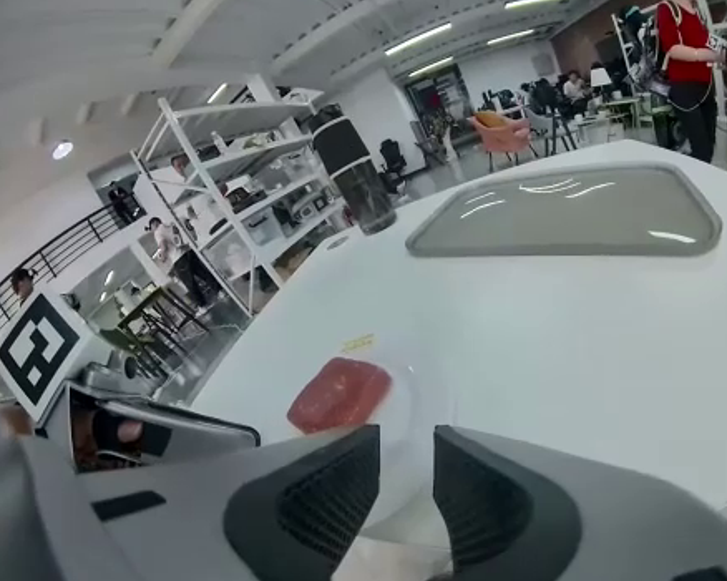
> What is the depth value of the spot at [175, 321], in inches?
Somewhere near 153.7in.
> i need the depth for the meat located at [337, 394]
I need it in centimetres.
The camera is 16.8cm from the meat located at [337, 394].
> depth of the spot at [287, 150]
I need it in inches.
103.1in.
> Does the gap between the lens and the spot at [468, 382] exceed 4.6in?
yes
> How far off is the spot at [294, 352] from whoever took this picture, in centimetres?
Roughly 29.7cm.
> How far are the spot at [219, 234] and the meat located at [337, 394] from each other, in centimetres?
204.5cm or so.
